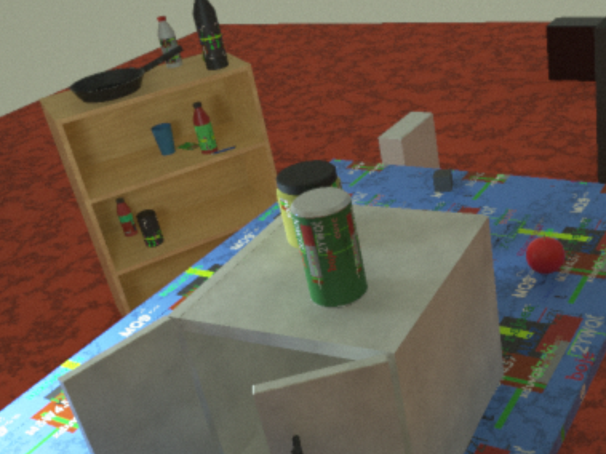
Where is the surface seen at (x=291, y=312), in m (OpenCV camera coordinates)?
(-0.011, 0.096, 0.898)

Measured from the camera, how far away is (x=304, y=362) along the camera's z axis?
3.876 feet

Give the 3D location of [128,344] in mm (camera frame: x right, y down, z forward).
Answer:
(-191, 131, 912)

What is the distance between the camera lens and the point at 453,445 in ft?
3.150

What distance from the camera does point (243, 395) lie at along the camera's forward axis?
1.058 m

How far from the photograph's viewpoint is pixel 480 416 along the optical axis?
104.2cm

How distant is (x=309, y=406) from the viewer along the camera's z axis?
2.615 feet

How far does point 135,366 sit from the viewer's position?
0.924 m

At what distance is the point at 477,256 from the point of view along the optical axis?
98.0 centimetres

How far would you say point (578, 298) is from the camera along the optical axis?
1.238 m

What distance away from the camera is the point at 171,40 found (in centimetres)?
282.2
